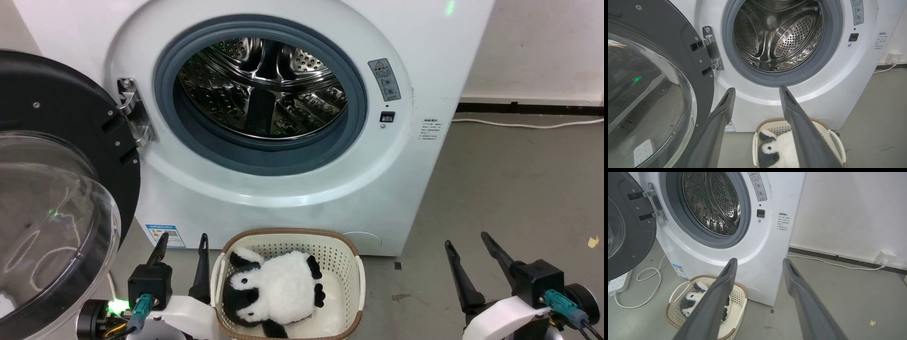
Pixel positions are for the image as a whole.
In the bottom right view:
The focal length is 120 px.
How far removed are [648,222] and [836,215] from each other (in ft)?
3.165

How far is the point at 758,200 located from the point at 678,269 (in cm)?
60.2

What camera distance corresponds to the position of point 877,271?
0.817 metres

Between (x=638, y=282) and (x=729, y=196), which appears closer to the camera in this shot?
(x=729, y=196)

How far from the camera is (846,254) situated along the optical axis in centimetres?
81.6

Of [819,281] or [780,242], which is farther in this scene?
[819,281]

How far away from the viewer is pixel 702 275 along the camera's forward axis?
22.52 inches

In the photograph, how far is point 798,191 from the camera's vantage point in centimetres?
26.9

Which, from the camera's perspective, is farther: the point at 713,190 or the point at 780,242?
the point at 713,190

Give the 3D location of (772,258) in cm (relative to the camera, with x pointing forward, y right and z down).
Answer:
(40.6, 5.2, -1.8)

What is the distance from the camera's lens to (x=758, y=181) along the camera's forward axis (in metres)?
0.296

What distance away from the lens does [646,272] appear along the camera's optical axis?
2.597ft

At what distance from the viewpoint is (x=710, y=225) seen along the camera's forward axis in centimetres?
53.2

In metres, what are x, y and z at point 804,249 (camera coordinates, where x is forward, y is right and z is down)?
(0.897, 0.362, -0.113)

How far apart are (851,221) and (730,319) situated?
90.6cm

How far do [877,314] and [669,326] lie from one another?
1086 millimetres

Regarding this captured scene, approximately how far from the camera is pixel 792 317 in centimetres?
59.3
